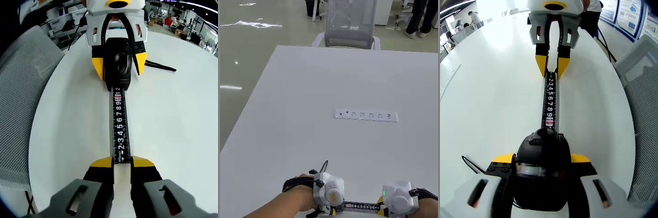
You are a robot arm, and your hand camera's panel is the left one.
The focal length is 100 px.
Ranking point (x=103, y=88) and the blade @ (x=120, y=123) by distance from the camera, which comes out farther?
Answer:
point (x=103, y=88)
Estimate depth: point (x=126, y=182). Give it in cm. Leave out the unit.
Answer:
10.4
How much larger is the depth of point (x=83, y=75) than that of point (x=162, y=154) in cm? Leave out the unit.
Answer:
9.7
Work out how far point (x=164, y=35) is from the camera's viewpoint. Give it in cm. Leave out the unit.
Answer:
36.7
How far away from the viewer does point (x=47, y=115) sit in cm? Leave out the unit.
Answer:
17.0
